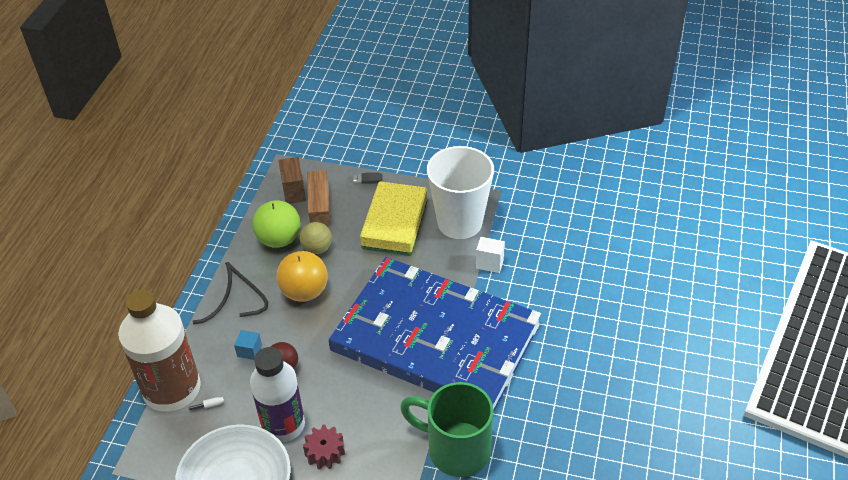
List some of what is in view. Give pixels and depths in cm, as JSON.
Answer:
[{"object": "block", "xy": [318, 197], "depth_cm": 137.8}]

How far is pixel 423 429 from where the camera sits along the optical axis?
113.5 centimetres

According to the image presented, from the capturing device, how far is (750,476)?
3.650 ft

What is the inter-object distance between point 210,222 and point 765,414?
1.643 meters

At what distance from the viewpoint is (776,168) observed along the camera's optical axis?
144.3 cm

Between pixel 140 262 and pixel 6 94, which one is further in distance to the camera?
pixel 6 94

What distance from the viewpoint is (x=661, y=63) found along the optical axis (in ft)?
4.665

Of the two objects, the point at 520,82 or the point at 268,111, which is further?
the point at 268,111

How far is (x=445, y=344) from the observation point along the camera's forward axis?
1.214 meters

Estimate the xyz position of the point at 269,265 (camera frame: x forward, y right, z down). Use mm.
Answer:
(1335, -206, 34)

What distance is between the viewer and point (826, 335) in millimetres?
1220

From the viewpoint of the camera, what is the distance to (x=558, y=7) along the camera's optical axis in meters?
1.300

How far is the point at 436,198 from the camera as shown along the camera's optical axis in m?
1.312

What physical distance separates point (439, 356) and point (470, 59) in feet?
2.002

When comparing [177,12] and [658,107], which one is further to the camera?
[177,12]

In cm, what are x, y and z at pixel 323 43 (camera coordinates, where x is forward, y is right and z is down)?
(166.5, -16.7, -32.7)

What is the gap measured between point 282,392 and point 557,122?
23.79 inches

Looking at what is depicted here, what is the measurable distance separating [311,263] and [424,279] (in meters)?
0.146
